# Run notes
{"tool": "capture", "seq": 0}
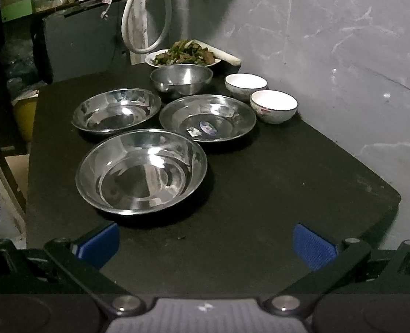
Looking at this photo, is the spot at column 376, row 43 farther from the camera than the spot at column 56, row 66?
no
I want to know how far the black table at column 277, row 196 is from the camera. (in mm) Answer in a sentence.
The distance between the lens and the black table at column 277, row 196 is 323 mm.
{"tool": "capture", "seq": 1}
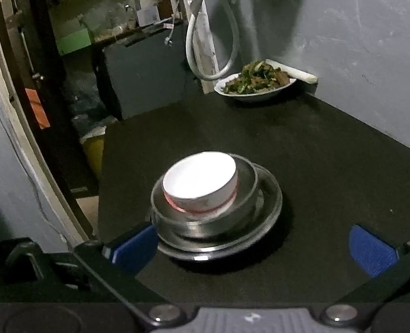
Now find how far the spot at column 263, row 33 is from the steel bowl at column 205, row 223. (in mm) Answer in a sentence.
The Euclidean distance from the steel bowl at column 205, row 223 to the spot at column 263, row 33 measures 636 mm.
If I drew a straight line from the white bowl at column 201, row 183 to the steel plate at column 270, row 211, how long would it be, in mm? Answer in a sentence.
The distance from the white bowl at column 201, row 183 to the steel plate at column 270, row 211 is 79 mm.
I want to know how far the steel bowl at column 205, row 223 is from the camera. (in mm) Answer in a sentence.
In this image, the depth of the steel bowl at column 205, row 223 is roughly 291 mm.
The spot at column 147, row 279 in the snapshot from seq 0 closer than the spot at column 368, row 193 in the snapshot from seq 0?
yes
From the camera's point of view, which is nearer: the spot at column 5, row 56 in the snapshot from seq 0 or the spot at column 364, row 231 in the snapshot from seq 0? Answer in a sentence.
Between the spot at column 5, row 56 in the snapshot from seq 0 and the spot at column 364, row 231 in the snapshot from seq 0, the lens is nearest to the spot at column 364, row 231 in the snapshot from seq 0.
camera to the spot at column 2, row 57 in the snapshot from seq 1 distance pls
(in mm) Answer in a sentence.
The distance from the camera to the spot at column 2, row 57 in the snapshot from seq 1 is 813 mm.
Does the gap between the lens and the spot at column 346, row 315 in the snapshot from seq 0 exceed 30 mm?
yes
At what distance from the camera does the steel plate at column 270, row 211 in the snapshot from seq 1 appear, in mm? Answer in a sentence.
As far as I can tell, the steel plate at column 270, row 211 in the snapshot from seq 1 is 309 mm from the camera.
